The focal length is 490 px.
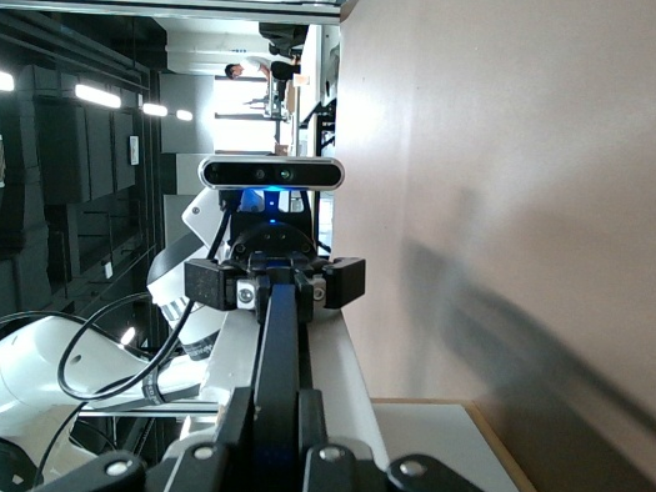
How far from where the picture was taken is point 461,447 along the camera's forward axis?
0.354 meters

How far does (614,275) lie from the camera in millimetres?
242

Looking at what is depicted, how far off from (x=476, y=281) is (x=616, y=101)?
195 millimetres

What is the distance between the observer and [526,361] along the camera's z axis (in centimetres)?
32.6

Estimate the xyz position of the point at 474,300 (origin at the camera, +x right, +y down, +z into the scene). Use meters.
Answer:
(0.122, 0.046, 0.410)

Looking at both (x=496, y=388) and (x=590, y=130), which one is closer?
(x=590, y=130)

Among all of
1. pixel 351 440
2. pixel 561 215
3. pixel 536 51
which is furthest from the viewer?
pixel 536 51

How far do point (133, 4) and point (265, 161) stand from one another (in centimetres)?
111.8

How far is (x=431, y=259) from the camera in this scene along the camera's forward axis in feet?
1.714

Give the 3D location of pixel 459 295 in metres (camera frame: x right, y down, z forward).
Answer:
(0.119, 0.045, 0.445)

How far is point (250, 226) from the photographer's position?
1.106ft

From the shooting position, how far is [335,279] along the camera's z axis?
0.289 m

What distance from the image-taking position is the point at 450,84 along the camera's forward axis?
1.556 feet

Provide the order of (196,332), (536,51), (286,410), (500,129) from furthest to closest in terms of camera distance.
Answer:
(196,332) → (500,129) → (536,51) → (286,410)

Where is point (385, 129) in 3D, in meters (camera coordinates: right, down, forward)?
(0.089, -0.182, 0.755)

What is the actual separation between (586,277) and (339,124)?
1.096 metres

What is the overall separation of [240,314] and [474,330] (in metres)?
0.212

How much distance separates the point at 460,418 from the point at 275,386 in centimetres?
28.1

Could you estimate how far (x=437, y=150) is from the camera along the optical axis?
509 millimetres

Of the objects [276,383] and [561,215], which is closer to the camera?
[276,383]

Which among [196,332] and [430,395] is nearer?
[196,332]

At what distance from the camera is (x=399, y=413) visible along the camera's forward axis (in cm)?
39.9

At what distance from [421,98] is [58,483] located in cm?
54.4
